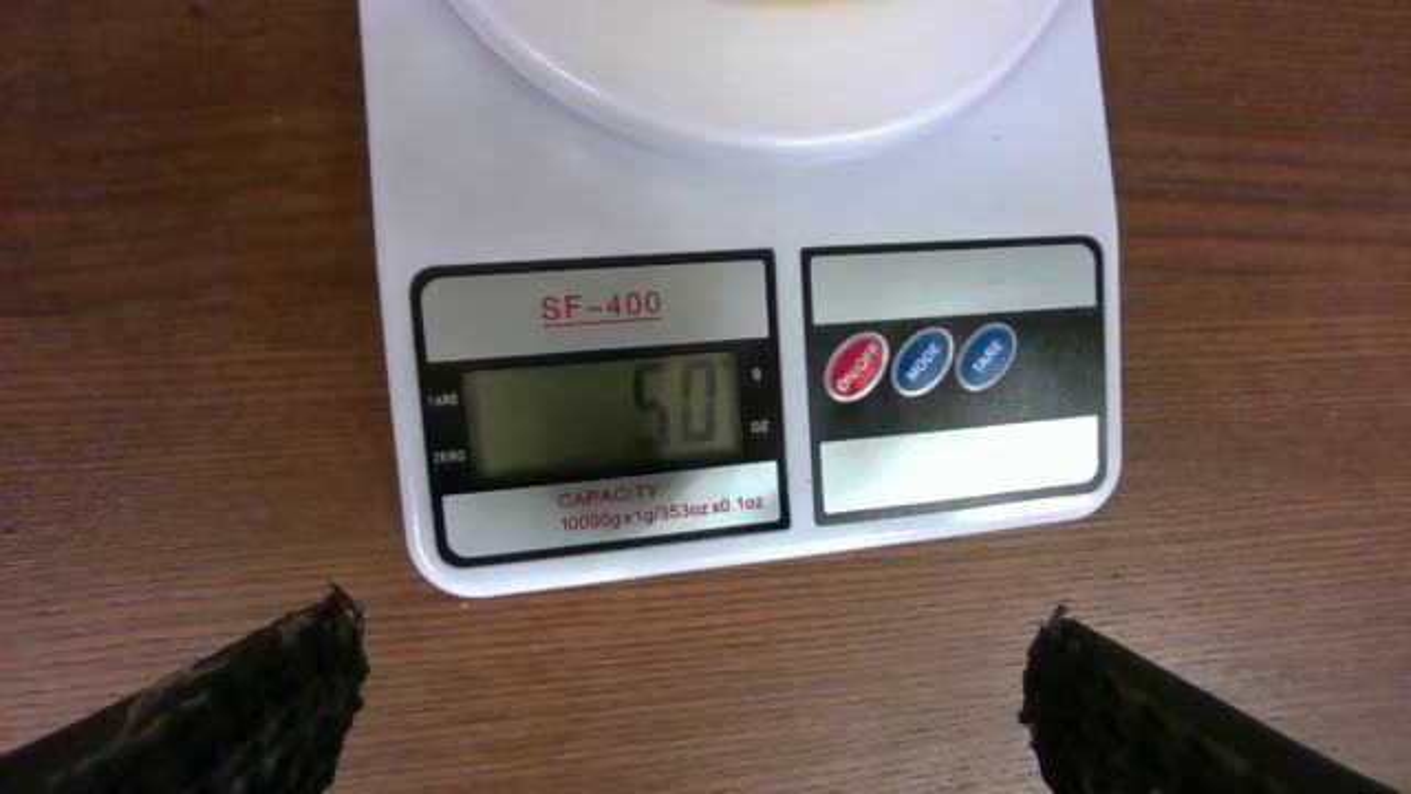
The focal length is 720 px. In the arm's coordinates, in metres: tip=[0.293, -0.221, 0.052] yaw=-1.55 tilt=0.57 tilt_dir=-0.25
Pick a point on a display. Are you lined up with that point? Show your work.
Display: at (600, 420)
Where the gripper would land: (654, 579)
Offset right in the image ≈ -0.013 m
Offset up in the image ≈ 0.034 m
Image right, in the arm's axes = (cos(yaw), sin(yaw)) = (cos(-1.55), sin(-1.55)) = (0.021, -1.000)
Image up, in the arm's axes = (-sin(yaw), cos(yaw)) = (1.000, 0.021)
Move = offset right · image right + offset up · image up = -0.013 · (0.021, -1.000) + 0.034 · (1.000, 0.021) = (0.034, 0.014) m
New position = tip + move = (0.293, -0.221) + (0.034, 0.014) = (0.327, -0.207) m
Distance to move = √(0.034² + 0.014²) = 0.037 m
Lined up (within 0.02 m)? 0.037 ≥ 0.02, so no
